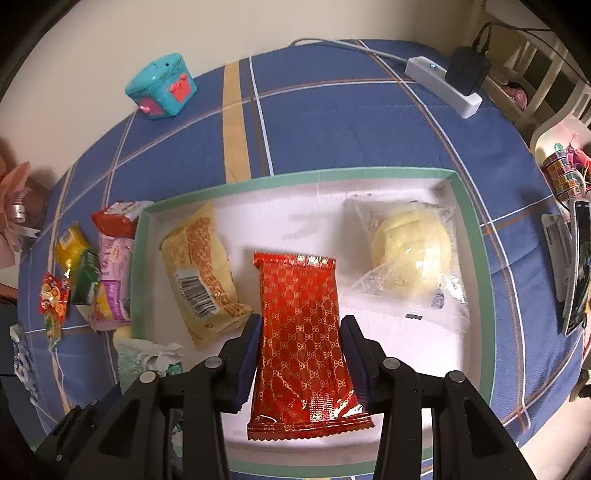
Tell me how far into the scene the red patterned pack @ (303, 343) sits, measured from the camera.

Roughly 4.5 in from the viewpoint.

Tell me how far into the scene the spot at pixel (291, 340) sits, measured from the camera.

Roughly 4.5 in from the viewpoint.

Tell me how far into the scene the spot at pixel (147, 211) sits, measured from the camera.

Roughly 7.0 in from the viewpoint.

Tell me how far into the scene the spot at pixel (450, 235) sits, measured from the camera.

Roughly 4.8 in from the viewpoint.

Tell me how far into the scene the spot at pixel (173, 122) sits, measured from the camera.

Roughly 9.6 in from the viewpoint.

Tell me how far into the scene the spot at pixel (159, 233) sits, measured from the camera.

Roughly 7.6 in from the viewpoint.

